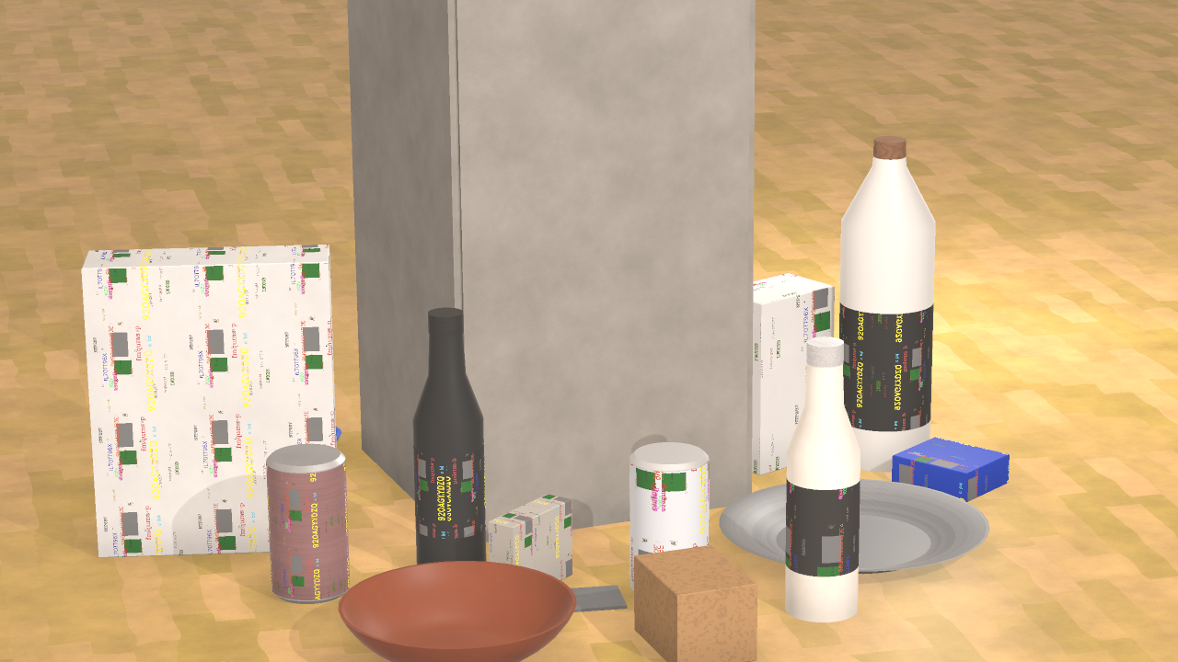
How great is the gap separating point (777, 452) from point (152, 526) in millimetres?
598

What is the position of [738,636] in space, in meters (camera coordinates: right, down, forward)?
(0.118, 0.241, 2.285)

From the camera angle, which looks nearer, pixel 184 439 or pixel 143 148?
pixel 184 439

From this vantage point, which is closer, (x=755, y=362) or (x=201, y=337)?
(x=201, y=337)

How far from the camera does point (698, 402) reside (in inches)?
102.52

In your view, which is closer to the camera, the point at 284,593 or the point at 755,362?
the point at 284,593

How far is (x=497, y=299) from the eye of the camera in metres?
2.50

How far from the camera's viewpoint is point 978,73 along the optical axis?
456.9 centimetres

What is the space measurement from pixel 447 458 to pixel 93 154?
5.805ft

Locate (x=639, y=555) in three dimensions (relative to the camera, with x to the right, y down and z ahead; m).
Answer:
(0.041, 0.182, 2.341)

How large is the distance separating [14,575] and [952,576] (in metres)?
0.81

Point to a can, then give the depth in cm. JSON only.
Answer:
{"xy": [667, 499], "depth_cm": 238.8}

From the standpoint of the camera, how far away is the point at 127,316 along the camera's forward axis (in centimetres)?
247.2

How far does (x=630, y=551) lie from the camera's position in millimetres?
2429

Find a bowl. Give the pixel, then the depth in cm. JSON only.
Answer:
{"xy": [457, 611], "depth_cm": 237.4}

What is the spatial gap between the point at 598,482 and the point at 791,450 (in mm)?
284

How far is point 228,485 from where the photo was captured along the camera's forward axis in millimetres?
2521

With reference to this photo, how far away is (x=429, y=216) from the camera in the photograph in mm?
2531

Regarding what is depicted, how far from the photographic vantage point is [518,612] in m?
2.36
